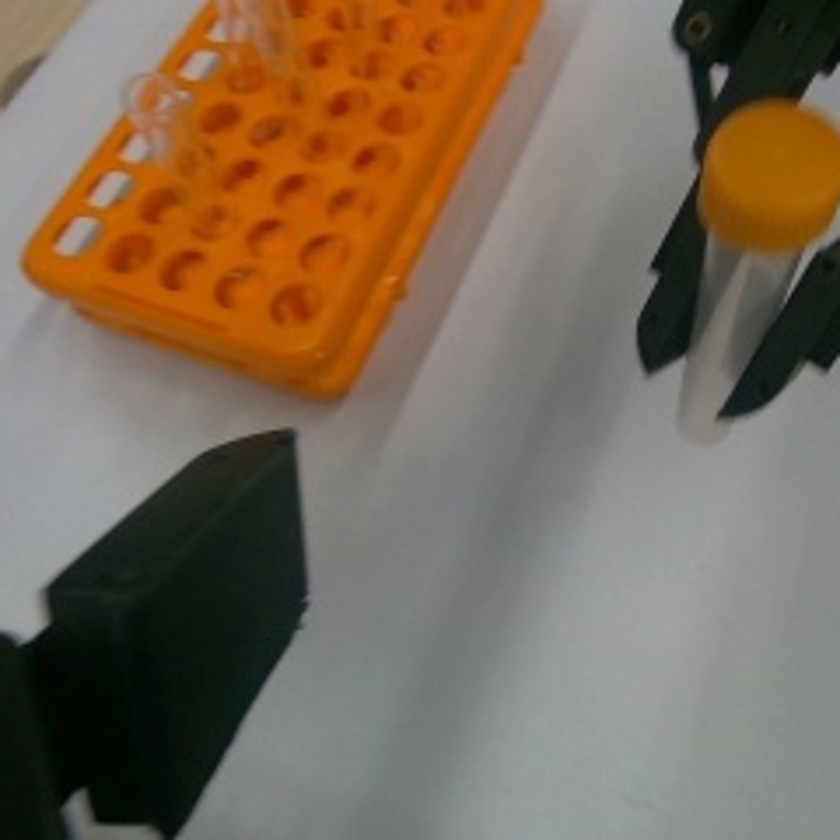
distance from the orange cap seen at 775,166 to the orange rack seen at 267,292 is roughly 0.199 m
For the orange rack versus the orange cap, the deeper object is the orange rack.
A gripper closing on the orange cap needs an opening of about 0.020 m.
